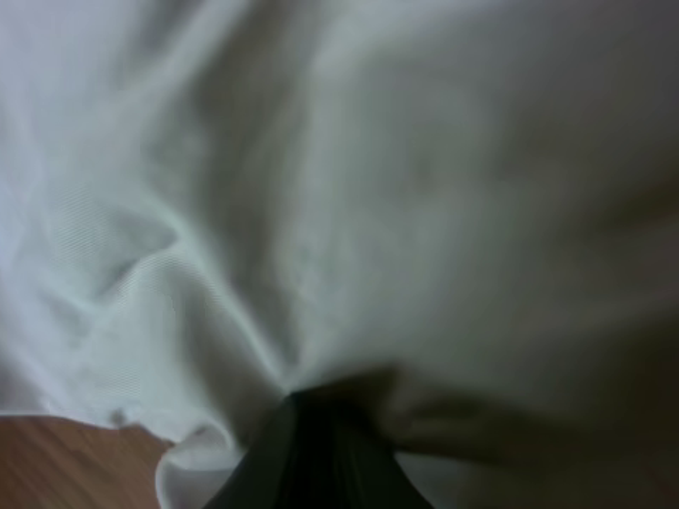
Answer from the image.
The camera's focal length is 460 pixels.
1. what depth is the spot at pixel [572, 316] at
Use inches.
3.1
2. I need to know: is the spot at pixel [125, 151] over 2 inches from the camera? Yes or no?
Yes.
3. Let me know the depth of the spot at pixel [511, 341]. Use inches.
3.3
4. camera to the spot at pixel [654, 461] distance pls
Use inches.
3.0
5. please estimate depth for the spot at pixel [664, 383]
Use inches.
2.9
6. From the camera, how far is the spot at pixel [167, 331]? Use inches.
4.6
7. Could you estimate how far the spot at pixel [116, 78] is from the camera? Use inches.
4.5
